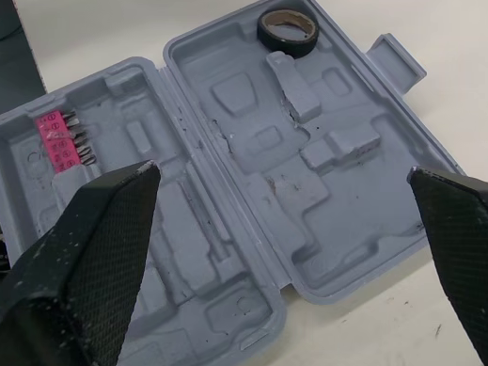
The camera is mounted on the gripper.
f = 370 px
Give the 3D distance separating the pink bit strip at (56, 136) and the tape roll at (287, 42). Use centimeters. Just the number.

16.3

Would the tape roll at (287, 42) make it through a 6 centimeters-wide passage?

Yes.

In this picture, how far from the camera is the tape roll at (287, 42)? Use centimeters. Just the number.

25.3

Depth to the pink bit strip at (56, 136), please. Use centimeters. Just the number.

23.1

